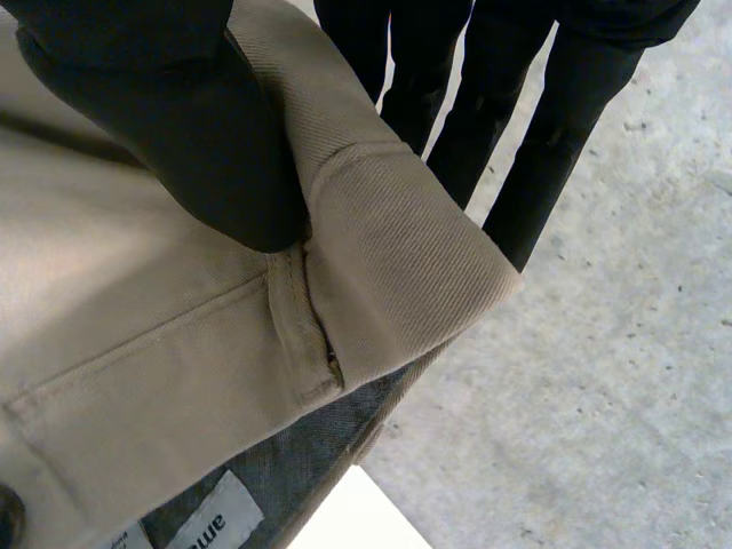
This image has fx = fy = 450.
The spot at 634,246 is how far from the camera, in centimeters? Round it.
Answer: Approx. 54 cm
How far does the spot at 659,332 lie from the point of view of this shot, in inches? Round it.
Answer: Approx. 20 in
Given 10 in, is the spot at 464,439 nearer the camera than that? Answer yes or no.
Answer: No
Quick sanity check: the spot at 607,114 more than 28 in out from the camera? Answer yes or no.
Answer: No
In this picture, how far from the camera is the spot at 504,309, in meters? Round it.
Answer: Approx. 0.58 m
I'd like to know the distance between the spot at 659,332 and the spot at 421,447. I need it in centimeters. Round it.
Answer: Approx. 32 cm
